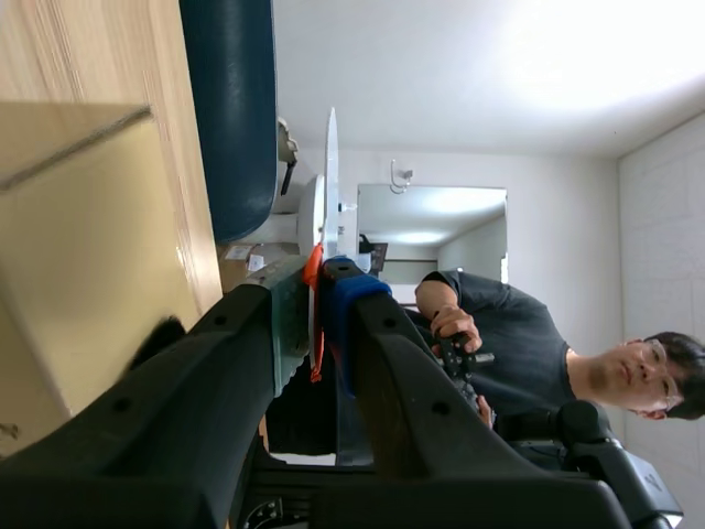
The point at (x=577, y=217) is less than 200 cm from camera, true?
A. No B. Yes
A. No
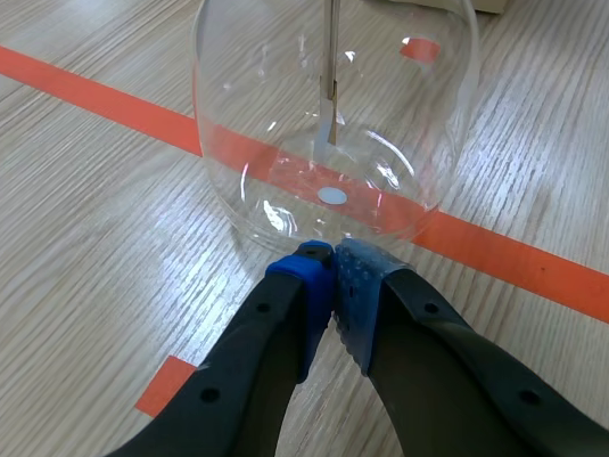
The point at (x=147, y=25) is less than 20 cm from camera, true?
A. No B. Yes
A. No
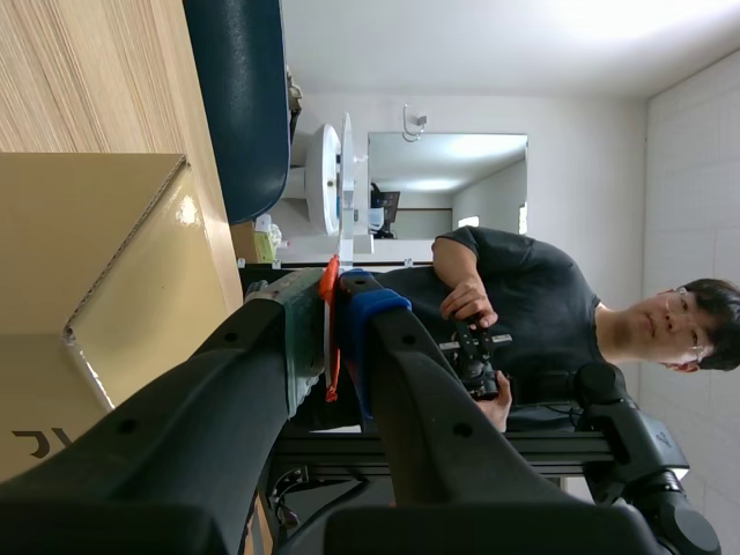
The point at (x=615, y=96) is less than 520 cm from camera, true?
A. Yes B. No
A. Yes
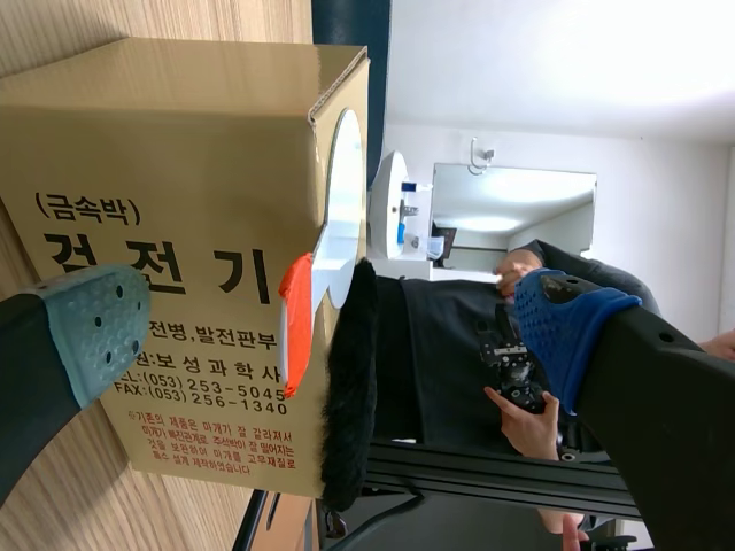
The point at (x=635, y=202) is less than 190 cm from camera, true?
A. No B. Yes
A. No
